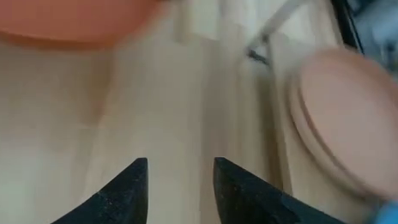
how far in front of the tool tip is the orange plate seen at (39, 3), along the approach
5.5in
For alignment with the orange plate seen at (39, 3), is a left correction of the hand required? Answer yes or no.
yes
